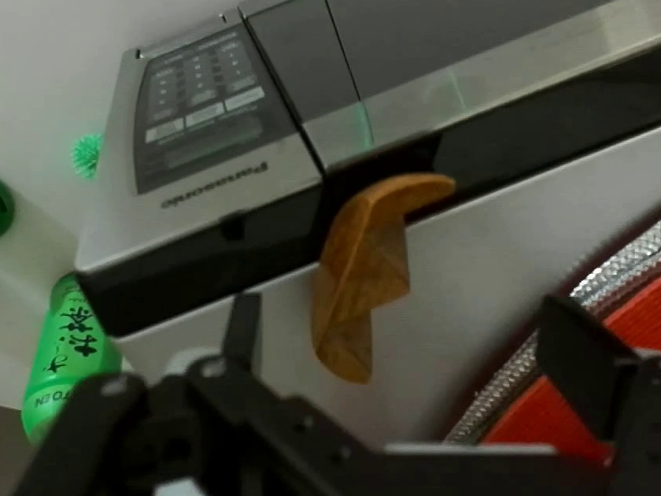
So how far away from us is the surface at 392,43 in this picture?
around 25.5 cm

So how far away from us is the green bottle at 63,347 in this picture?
around 43.5 cm

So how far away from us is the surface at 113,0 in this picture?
around 40.8 cm

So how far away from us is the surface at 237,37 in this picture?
around 35.0 cm

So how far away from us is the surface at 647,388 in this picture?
around 11.3 cm

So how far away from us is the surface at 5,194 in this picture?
around 45.8 cm

